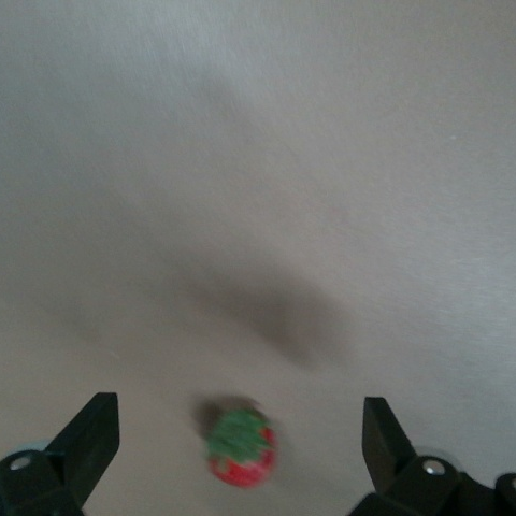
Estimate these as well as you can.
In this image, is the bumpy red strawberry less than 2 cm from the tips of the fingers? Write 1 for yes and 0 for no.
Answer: 0
